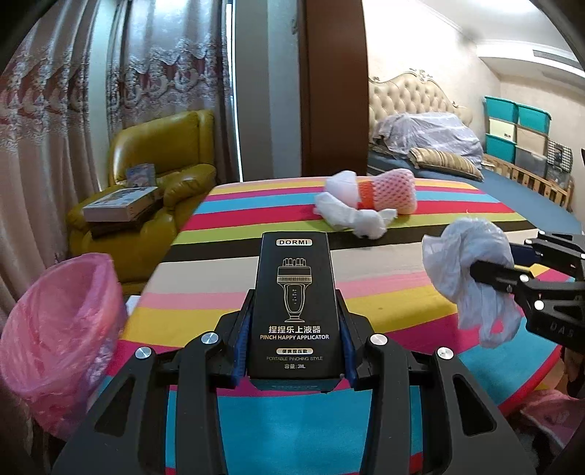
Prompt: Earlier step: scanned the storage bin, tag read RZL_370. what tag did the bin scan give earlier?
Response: RZL_370

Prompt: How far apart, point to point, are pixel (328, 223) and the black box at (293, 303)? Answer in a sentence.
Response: It comes to 241 mm.

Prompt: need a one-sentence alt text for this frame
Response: Black robot grippers reach over a colourful striped surface in a furnished room, with a black labelled container at the front.

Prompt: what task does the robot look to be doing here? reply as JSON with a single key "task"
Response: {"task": "handling a black labelled container over a striped surface"}

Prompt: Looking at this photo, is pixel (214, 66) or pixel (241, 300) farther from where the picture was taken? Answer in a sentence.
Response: It would be pixel (214, 66).

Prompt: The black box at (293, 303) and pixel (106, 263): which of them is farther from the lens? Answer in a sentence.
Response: Pixel (106, 263) is the more distant one.

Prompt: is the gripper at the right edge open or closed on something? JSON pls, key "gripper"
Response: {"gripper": "closed on a crumpled white item"}

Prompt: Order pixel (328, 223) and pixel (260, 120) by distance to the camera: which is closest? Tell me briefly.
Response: Looks like pixel (328, 223).

